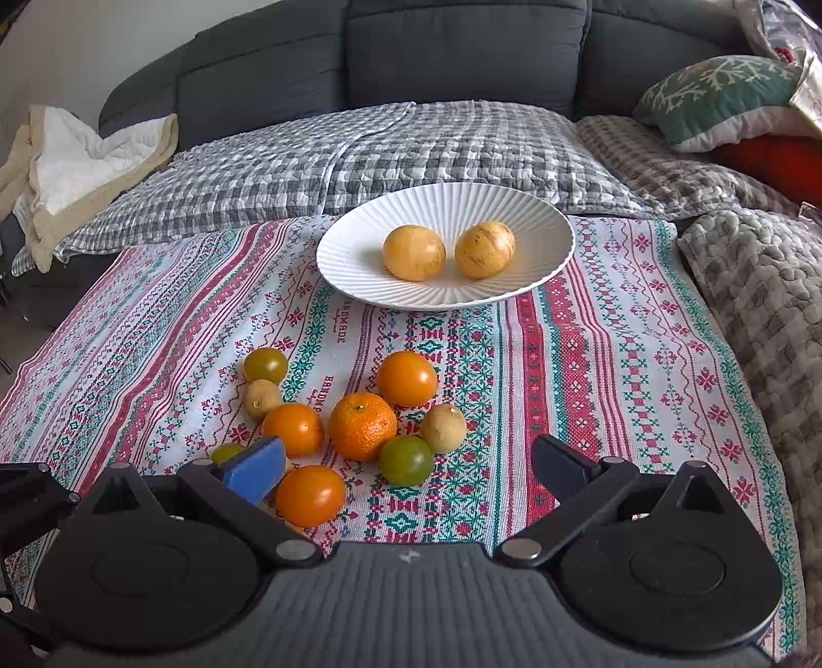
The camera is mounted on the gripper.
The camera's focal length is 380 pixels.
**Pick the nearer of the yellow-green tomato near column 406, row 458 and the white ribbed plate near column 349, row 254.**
the yellow-green tomato

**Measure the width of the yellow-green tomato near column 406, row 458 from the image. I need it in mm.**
27 mm wide.

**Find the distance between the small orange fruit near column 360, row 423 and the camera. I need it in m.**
Approximately 0.196 m.

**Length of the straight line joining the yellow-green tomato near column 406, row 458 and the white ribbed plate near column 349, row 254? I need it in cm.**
20.0 cm

